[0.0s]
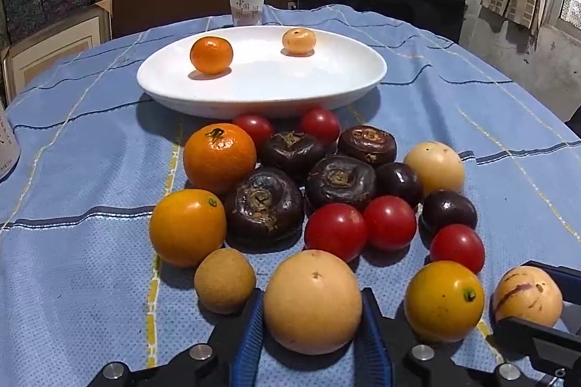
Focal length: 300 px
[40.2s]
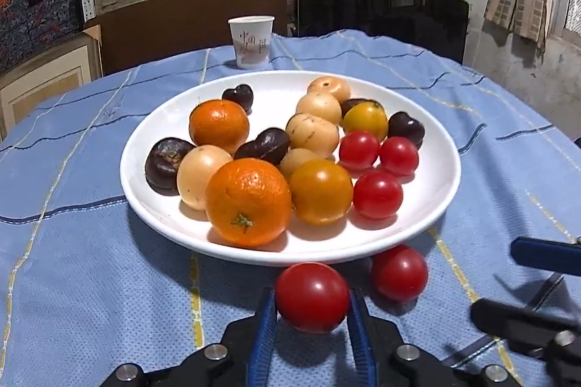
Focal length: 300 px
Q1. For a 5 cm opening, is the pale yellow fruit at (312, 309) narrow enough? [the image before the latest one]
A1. yes

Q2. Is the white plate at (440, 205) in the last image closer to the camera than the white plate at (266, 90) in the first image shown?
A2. yes

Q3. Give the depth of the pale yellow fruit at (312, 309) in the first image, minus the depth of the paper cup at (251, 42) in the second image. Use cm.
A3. -28.8 cm

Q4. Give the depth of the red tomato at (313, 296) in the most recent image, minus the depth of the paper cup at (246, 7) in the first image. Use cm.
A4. -31.4 cm

